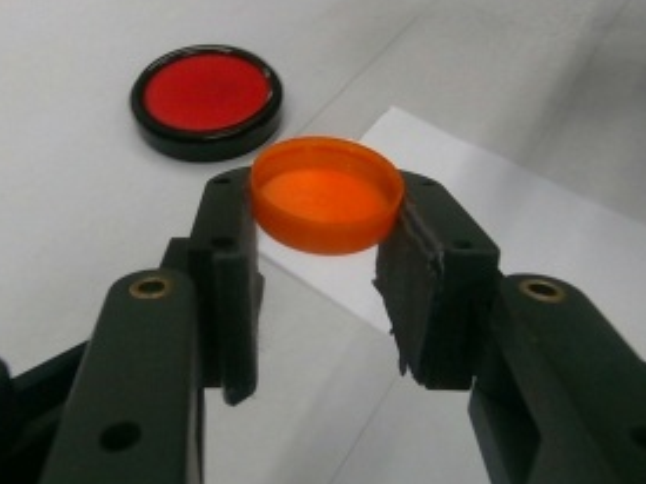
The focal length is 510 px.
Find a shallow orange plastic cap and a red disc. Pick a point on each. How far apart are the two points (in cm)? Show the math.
Shallow orange plastic cap: pixel (327, 189), depth ≈ 8.7 cm
Red disc: pixel (205, 95), depth ≈ 22.9 cm
Gap across the image ≈ 7.6 cm
Depth gap = 22.9 − 8.7 = 14.2 cm
Distance = √(gap across the image² + depth gap²) = √(7.6² + 14.2²) = 16.1 cm
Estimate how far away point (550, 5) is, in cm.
29.6
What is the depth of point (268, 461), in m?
0.151
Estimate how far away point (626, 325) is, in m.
0.178
